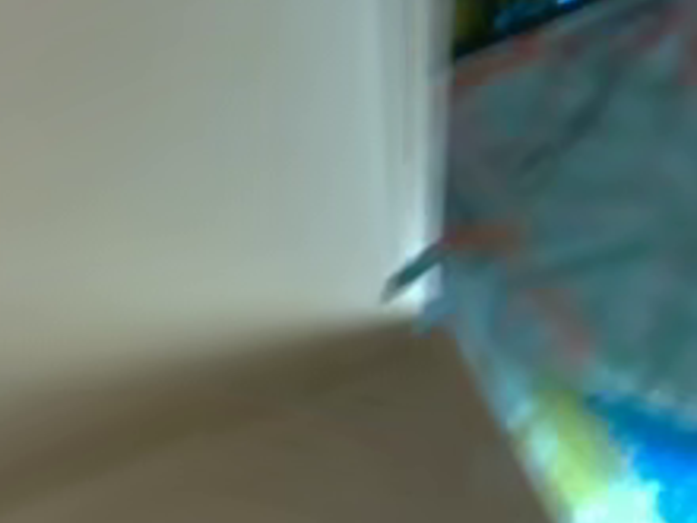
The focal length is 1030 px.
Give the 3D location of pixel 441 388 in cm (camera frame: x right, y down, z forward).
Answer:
(9.1, 12.8, 104.7)

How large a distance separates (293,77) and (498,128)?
242.6 cm

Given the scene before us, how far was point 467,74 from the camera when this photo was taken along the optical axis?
3157mm

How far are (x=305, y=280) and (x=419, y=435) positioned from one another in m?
0.238

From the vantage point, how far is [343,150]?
748 mm

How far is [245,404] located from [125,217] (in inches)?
14.84

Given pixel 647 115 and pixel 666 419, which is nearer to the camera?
pixel 666 419

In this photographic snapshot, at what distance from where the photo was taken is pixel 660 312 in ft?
8.693

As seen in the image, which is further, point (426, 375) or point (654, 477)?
point (654, 477)

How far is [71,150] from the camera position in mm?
625

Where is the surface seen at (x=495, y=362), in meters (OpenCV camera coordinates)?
(0.356, 0.256, 2.615)

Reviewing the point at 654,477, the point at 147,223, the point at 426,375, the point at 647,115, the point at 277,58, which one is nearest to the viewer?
the point at 277,58

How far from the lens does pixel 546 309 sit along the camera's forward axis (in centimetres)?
268.9

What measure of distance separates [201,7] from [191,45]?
1.08 inches

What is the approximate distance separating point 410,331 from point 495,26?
2.328 metres

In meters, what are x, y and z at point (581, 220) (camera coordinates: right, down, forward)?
(0.599, -0.101, 2.830)

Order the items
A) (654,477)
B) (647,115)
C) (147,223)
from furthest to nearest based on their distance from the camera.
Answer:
(647,115) → (654,477) → (147,223)

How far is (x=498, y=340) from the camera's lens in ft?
8.700

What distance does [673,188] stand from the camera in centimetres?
285.7

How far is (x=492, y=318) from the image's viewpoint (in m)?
2.689

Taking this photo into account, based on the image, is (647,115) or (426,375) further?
(647,115)

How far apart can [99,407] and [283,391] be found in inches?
8.02

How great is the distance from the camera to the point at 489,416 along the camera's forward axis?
3.384 ft
